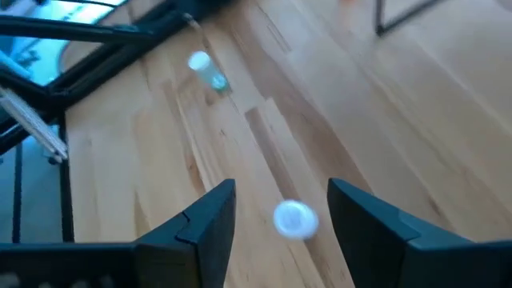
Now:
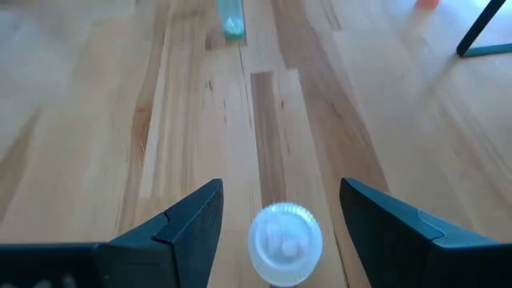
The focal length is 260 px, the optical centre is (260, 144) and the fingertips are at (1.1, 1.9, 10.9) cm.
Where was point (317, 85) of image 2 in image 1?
[288, 104]
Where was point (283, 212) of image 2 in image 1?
[288, 208]
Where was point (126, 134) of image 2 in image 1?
[190, 186]
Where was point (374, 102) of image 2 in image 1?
[329, 101]
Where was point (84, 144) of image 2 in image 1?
[170, 200]
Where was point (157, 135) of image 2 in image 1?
[209, 182]
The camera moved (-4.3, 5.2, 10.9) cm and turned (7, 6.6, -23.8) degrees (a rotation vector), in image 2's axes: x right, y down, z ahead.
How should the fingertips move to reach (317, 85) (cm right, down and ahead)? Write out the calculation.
Match in image 1: (288, 104)
Lens distortion: small
Without the rotation = (288, 104) rotated by (-7, -6.6, 23.8) degrees = (266, 144)
Parallax in y = 144 − 85 = 59 px
Pixels from centre = 144 − 144 = 0 px
Depth = (focal length × move down − pixels from centre × move ahead) ÷ parallax = (260 × 5.2 − 0 × 10.9) ÷ 59 = (1352 − 0) ÷ 59 = 1352 ÷ 59 = 22.9 cm
Right of the camera = (x − centre x) × depth ÷ focal length = (317 − 260) × 22.9 ÷ 260 = 5.0 cm
Down from the camera = (y − centre y) × depth ÷ focal length = (85 − 144) × 22.9 ÷ 260 = -5.2 cm
Offset = (right, down, depth) − fingertips = (5.0, -5.2, 22.9) − (1.1, 1.9, 10.9) = (3.9, -7.1, 12.0) cm
Between the fingers? no
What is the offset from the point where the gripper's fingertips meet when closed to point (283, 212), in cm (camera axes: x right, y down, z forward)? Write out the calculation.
Match in image 1: (288, 208)
Lens distortion: small
Without the rotation = (288, 208) rotated by (-7, -6.6, 23.8) degrees = (223, 242)
Parallax in x = 223 − 283 = -60 px
Pixels from centre = 223 − 260 = -37 px
Depth = (focal length × move right − pixels from centre × move ahead) ÷ parallax = (260 × (-4.3) − (-37) × 10.9) ÷ (-60) = (-1118 − (-403.3)) ÷ (-60) = -714.7 ÷ (-60) = 11.9 cm
Right of the camera = (x − centre x) × depth ÷ focal length = (283 − 260) × 11.9 ÷ 260 = 1.1 cm
Down from the camera = (y − centre y) × depth ÷ focal length = (212 − 144) × 11.9 ÷ 260 = 3.1 cm
Offset = (right, down, depth) − fingertips = (1.1, 3.1, 11.9) − (1.1, 1.9, 10.9) = (0.0, 1.2, 1.0) cm
Between the fingers? maybe
